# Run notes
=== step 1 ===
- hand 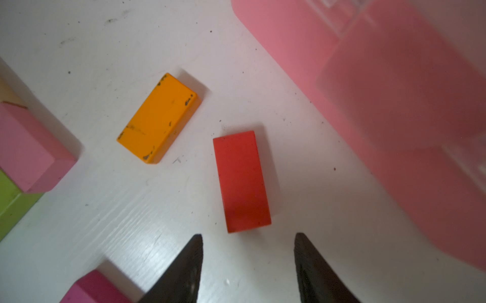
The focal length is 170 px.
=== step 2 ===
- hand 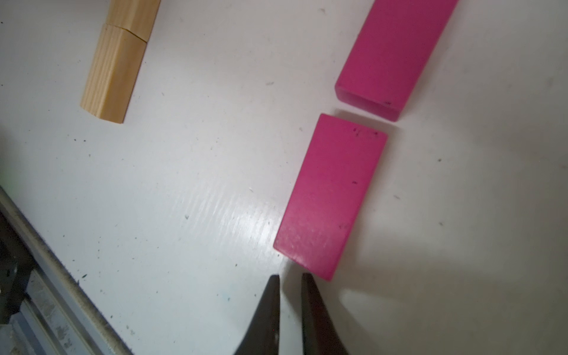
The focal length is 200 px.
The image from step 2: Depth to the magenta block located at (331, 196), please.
8.4 cm
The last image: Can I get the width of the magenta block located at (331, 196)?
2.9 cm
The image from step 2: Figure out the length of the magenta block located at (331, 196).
6.2 cm
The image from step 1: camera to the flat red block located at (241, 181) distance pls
11.5 cm
